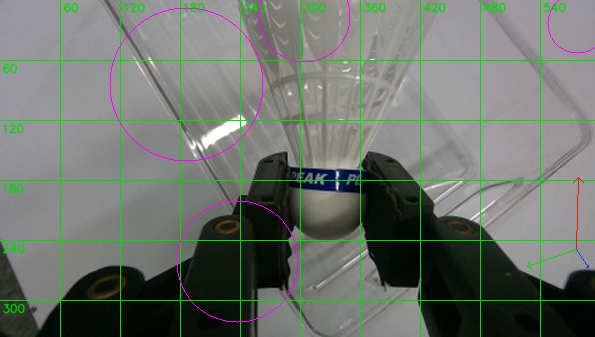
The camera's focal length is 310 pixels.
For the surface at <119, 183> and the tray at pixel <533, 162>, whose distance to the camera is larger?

tray at pixel <533, 162>

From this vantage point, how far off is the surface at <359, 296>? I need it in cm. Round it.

19

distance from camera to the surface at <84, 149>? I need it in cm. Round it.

18

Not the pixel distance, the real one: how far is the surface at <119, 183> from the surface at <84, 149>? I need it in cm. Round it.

3

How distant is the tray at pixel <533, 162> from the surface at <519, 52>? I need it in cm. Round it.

9

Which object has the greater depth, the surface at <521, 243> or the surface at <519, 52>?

surface at <519, 52>

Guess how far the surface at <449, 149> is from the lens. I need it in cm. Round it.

21

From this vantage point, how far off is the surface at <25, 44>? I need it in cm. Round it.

19

